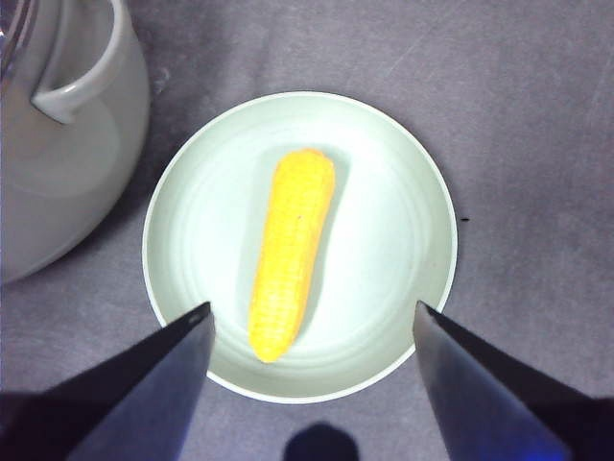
The corn located at (303, 180): how do the jaws need to move on all three axes to get there?
=> left: 1 centimetre, up: 0 centimetres, forward: 14 centimetres
